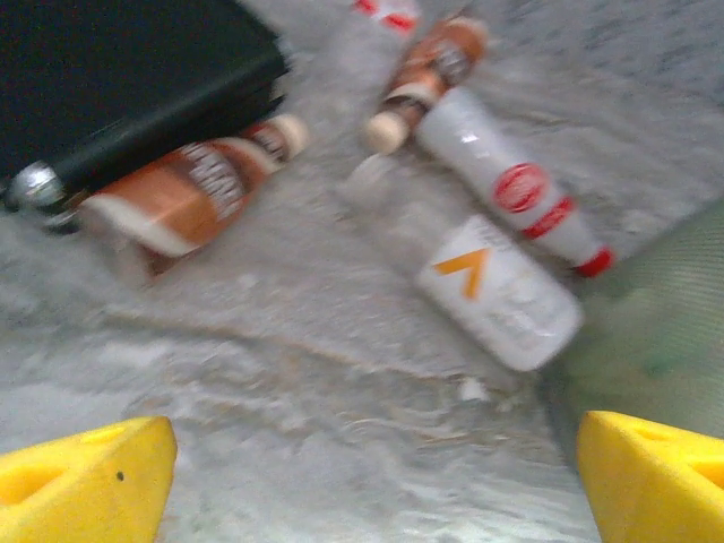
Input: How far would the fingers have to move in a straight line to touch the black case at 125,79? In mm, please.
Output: 274 mm
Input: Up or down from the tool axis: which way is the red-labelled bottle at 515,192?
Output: down
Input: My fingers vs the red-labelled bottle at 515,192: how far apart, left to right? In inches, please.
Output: right: 4.6 in
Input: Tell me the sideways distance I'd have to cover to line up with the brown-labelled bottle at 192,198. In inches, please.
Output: left: 4.1 in
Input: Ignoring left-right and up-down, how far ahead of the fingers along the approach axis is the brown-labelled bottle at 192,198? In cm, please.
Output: 17.8 cm
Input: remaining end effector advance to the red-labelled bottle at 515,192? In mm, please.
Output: 292 mm
